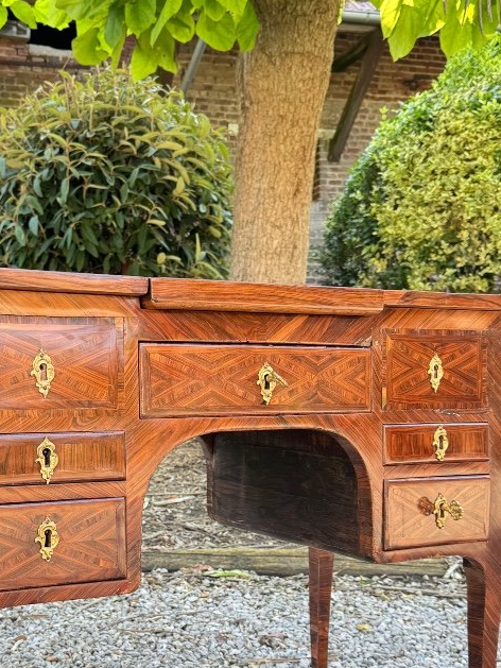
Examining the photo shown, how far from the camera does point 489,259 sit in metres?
6.04

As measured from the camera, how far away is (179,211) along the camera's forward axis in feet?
15.9

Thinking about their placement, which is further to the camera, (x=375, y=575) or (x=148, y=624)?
(x=375, y=575)

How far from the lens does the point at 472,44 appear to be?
2624 millimetres

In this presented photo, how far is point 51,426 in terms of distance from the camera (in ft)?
4.78

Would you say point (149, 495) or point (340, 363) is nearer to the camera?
point (340, 363)

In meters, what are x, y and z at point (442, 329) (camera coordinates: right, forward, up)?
(0.43, 2.00, 0.00)

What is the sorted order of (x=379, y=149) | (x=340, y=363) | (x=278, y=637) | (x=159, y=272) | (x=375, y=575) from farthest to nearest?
(x=379, y=149)
(x=159, y=272)
(x=375, y=575)
(x=278, y=637)
(x=340, y=363)

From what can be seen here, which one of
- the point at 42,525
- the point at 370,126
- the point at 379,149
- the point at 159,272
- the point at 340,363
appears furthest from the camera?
the point at 370,126

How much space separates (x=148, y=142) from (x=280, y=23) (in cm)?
113

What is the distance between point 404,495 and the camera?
189 centimetres

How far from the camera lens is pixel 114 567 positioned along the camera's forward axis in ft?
4.90

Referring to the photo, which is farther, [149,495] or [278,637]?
[149,495]

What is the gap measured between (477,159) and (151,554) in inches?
144

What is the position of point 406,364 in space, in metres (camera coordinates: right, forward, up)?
(0.34, 1.93, -0.07)

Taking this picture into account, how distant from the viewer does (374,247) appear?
6622mm

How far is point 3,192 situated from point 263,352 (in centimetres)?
351

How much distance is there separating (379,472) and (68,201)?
318 centimetres

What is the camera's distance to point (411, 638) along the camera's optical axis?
3066mm

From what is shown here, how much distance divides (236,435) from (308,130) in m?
2.13

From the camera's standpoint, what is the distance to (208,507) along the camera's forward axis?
7.98 feet

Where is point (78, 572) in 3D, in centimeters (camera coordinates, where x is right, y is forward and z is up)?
(-30, 145, -42)

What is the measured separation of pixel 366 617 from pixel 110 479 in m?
2.10
